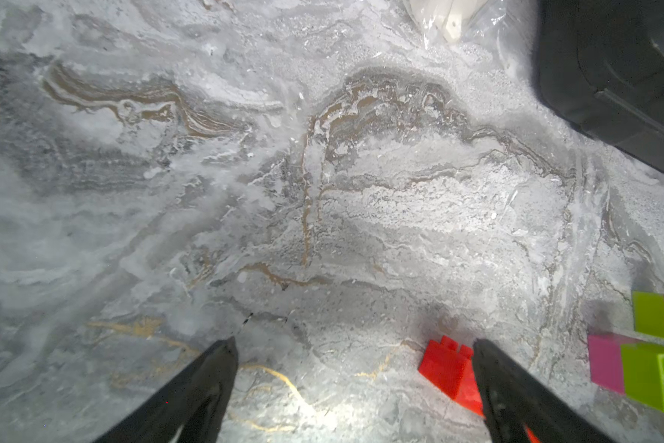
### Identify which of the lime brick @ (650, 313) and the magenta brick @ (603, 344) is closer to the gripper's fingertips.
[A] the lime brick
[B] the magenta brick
B

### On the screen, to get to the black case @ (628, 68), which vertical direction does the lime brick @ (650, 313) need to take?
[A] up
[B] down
A

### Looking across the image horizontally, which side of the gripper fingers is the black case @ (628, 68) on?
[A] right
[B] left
A

